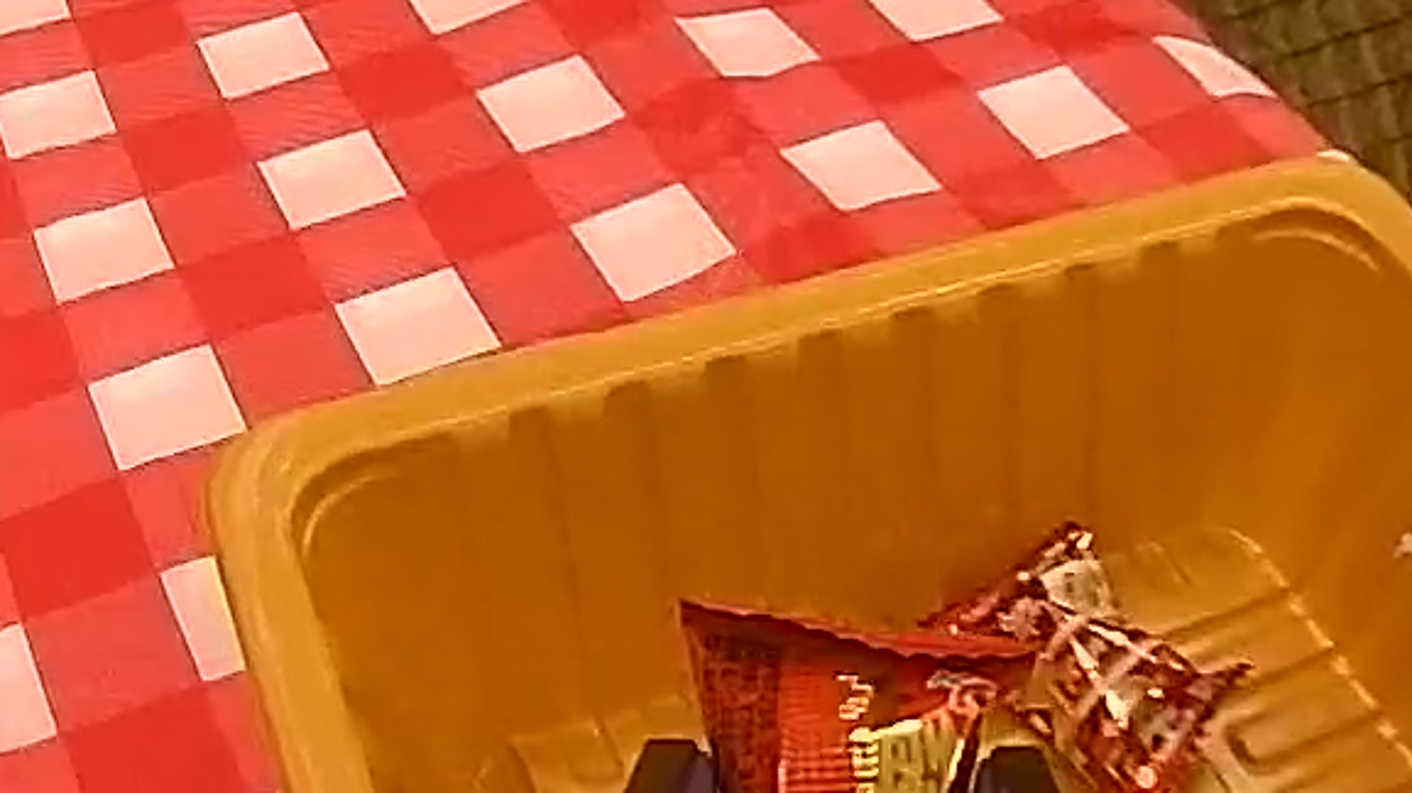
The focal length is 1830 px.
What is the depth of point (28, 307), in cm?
37.3
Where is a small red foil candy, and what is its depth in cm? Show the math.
Pixel: (1109, 696)
Opposite edges: (1011, 570), (1198, 757)
Size in pixels = √((1198 − 1011)² + (757 − 570)²) = 264 px
True size ≈ 4.7 cm
Depth = focal length × true size ÷ size in pixels = 1830 × 4.7 ÷ 264 = 32.6 cm
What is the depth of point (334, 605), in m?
0.265
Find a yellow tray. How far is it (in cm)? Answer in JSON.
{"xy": [1259, 375], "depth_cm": 34.0}
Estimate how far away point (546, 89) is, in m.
0.440
